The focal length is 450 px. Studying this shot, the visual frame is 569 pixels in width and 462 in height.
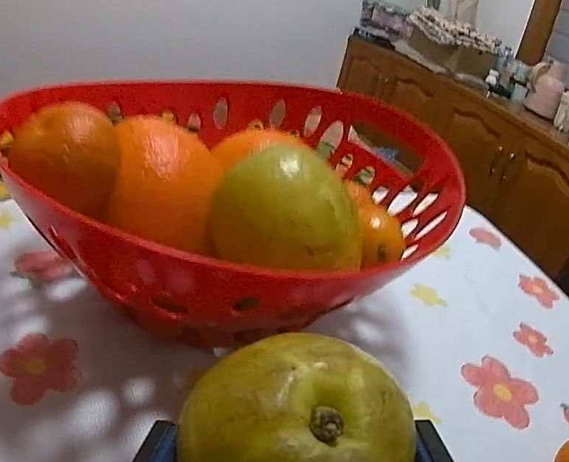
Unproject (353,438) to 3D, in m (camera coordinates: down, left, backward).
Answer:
(0.045, -0.015, -0.091)

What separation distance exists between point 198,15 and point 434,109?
1126mm

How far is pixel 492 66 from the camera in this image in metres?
1.726

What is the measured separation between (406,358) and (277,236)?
0.136m

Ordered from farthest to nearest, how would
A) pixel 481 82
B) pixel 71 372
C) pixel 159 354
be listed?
pixel 481 82 → pixel 159 354 → pixel 71 372

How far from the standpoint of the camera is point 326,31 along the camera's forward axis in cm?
219.7

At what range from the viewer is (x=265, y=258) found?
16.1 cm

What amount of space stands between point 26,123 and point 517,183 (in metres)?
1.554

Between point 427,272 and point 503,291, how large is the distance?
7.2 centimetres

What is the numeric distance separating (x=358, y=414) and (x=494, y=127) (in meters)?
1.637

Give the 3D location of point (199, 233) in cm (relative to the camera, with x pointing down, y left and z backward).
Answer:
(0.1, 3.5, -18.7)

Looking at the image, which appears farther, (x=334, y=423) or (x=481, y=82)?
(x=481, y=82)

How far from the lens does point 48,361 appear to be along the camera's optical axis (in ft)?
0.630

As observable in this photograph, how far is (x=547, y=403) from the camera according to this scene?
0.238 meters

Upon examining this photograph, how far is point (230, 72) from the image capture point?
214.1 cm

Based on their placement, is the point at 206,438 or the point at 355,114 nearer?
the point at 206,438

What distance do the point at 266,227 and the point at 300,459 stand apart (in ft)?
0.291

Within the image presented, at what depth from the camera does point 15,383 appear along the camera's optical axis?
6.91 inches

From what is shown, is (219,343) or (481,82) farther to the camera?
(481,82)

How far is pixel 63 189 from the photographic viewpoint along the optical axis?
149 millimetres

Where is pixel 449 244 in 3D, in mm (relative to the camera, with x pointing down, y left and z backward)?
(8, -145, -382)

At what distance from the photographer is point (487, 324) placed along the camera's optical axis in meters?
0.296

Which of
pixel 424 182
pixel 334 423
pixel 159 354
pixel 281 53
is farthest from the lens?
pixel 281 53
